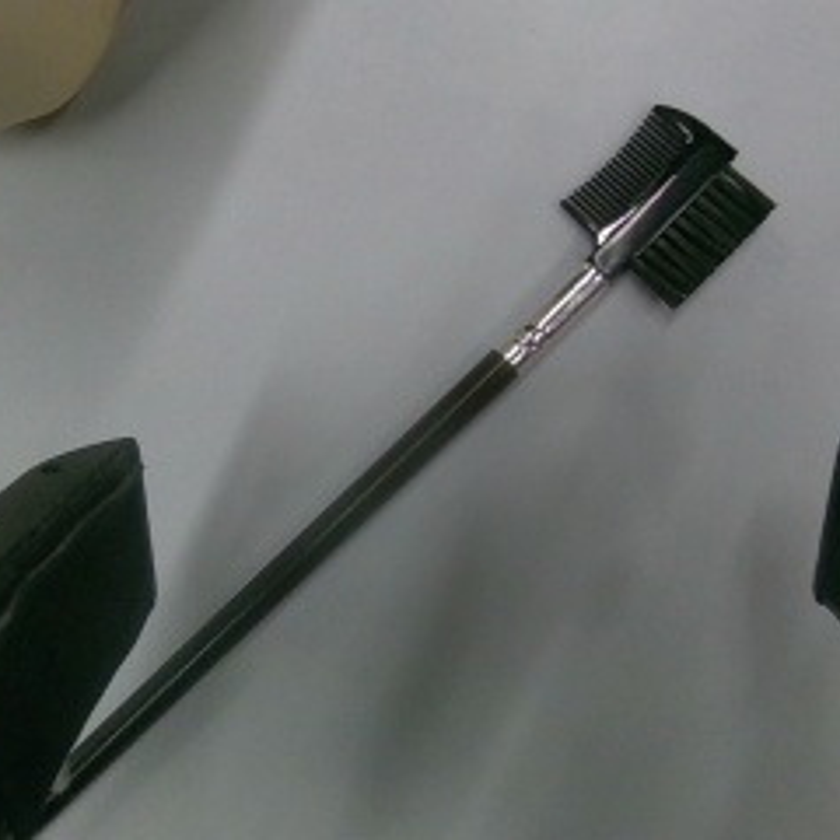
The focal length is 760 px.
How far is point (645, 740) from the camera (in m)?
0.12
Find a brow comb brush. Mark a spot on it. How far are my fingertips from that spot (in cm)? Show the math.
Where the fingertips would meet: pixel (475, 470), depth ≈ 11.4 cm
Brow comb brush: pixel (670, 208), depth ≈ 12.3 cm
Forward = object depth - fingertip depth = 12.3 - 11.4 = 0.9 cm
Right of the fingertips ≈ 3.2 cm
Down from the fingertips ≈ -4.2 cm
Distance = sqrt(forward^2 + right^2 + down^2) = sqrt(0.9^2 + 3.2^2 + (-4.2)^2) = 5.4 cm
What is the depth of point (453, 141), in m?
0.12
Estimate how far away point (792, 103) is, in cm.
12.4
